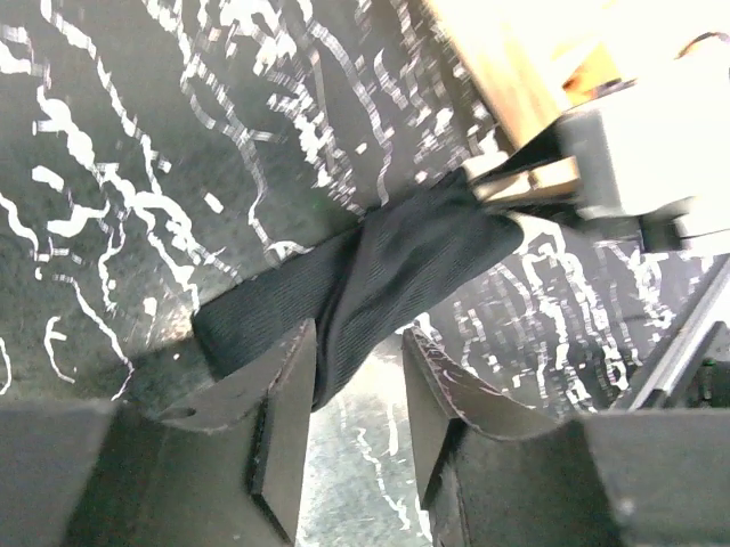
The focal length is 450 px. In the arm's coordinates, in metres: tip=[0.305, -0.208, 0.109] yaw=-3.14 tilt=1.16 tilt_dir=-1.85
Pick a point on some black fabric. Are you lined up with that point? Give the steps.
Black fabric: at (379, 274)
Spot straight below the gripper: (260, 348)
Gap right in the picture ≈ 0.066 m
Gap up in the picture ≈ 0.046 m
Picture right, in the arm's axes = (cos(yaw), sin(yaw)) = (cos(-3.14), sin(-3.14)) = (-1.000, -0.002)
Picture up, in the arm's axes = (-sin(yaw), cos(yaw)) = (0.002, -1.000)
Move = gap right × picture right + gap up × picture up = 0.066 × (-1.000, -0.002) + 0.046 × (0.002, -1.000) = (-0.066, -0.046) m
Target = tip + move = (0.305, -0.208) + (-0.066, -0.046) = (0.239, -0.254) m
Distance to move = √((-0.066)² + (-0.046)²) = 0.080 m
Lined up (within 0.02 m)? 0.080 ≥ 0.02, so no
